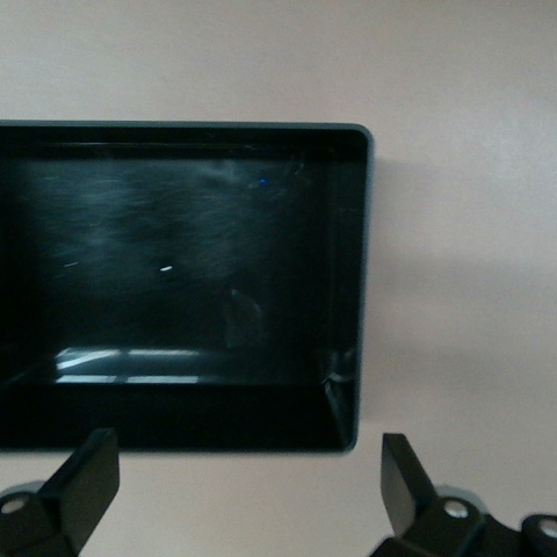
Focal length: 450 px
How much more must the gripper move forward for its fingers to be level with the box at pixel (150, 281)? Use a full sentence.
In the gripper's forward direction, the gap from the tips to the box at pixel (150, 281) measures 10.0in.
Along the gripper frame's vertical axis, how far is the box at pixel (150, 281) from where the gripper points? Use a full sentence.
The TCP, moving up or down in gripper coordinates to center on the box at pixel (150, 281), needs to go 1.2in up.
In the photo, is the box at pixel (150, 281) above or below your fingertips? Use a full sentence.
The box at pixel (150, 281) appears above the fingertips in the photo.
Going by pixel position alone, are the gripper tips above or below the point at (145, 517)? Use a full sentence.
In the picture, the gripper tips are above the point at (145, 517).
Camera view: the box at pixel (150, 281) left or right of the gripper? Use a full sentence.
Horizontally, the box at pixel (150, 281) is offset from the gripper to the left.
